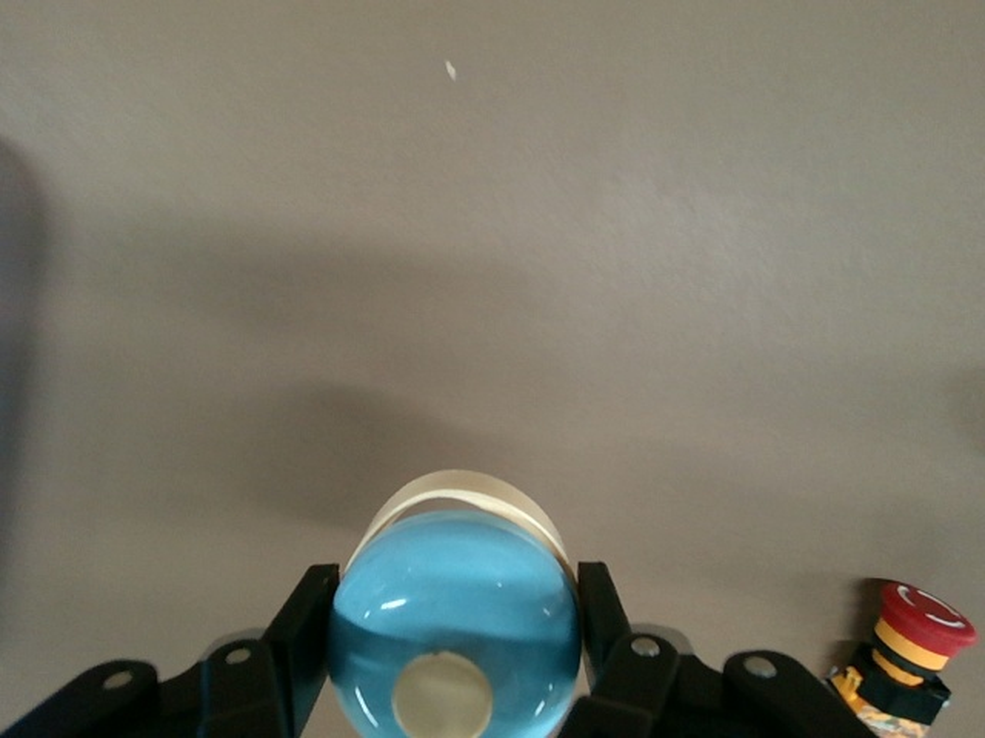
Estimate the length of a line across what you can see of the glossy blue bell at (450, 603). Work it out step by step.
Physical span ≈ 5.4 cm
Endpoints: (334, 603), (577, 603)
Span in pixels = 577 - 334 = 243 px
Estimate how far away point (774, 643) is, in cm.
30.0
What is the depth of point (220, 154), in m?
0.251
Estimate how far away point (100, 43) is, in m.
0.242
